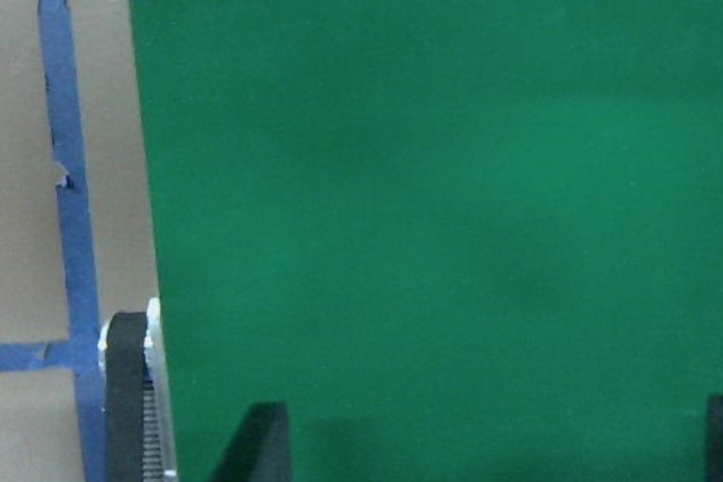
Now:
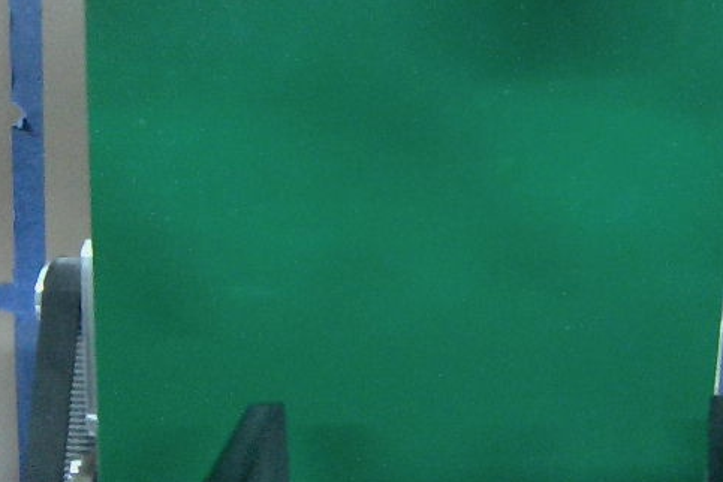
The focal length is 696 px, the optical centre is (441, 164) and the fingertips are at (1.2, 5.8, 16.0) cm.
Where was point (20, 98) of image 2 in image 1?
[61, 156]
